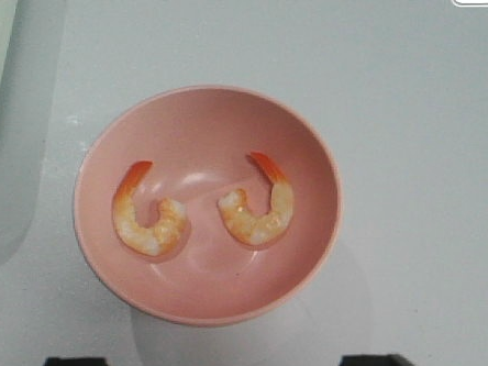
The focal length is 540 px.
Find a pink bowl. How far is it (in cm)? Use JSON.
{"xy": [197, 131], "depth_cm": 31.5}
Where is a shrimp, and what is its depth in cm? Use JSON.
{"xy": [155, 241], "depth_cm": 31.1}
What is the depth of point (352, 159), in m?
0.348
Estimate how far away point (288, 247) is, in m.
0.306
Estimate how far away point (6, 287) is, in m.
0.321
